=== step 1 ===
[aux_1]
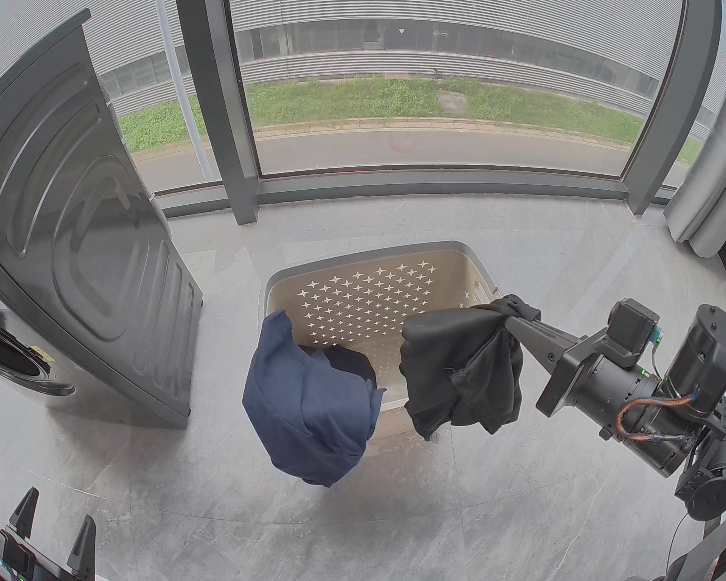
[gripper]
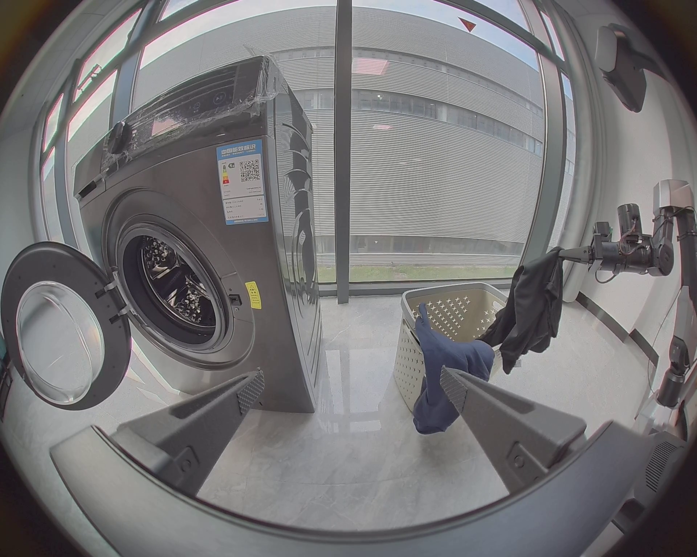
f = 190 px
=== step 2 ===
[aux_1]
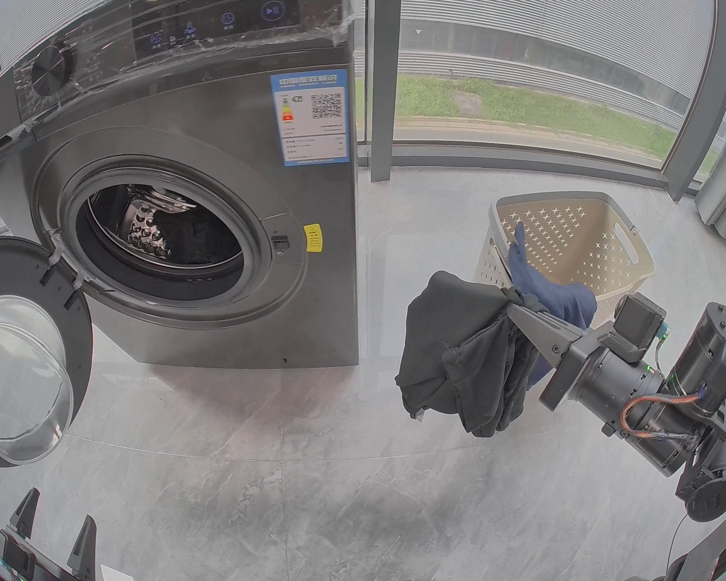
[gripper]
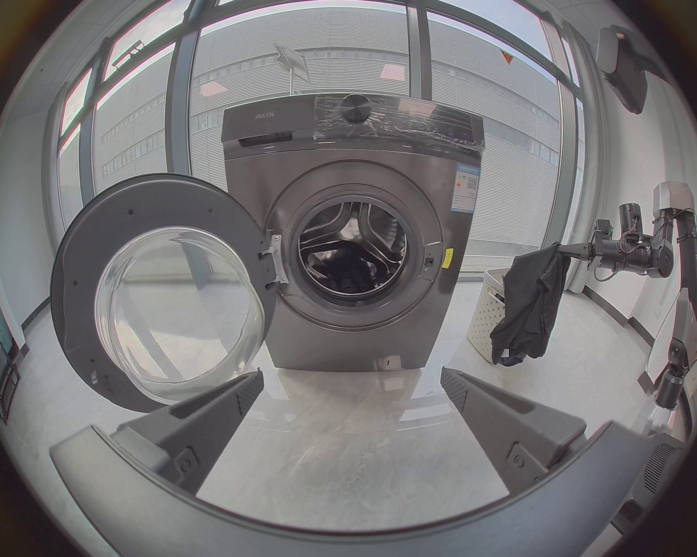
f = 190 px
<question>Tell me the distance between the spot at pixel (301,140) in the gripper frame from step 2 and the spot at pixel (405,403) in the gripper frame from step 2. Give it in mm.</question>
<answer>799 millimeters</answer>
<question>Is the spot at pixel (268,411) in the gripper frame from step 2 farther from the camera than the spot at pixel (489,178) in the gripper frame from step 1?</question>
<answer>no</answer>
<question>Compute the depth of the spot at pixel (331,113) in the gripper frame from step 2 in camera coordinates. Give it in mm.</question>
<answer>291 millimeters</answer>
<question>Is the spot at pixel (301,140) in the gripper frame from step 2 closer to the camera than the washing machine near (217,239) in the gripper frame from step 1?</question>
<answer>no</answer>
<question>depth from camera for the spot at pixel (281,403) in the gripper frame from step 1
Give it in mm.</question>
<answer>484 millimeters</answer>
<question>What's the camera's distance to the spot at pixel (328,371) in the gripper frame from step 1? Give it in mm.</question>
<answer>691 millimeters</answer>
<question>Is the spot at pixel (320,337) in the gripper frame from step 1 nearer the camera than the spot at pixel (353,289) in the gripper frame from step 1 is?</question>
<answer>yes</answer>
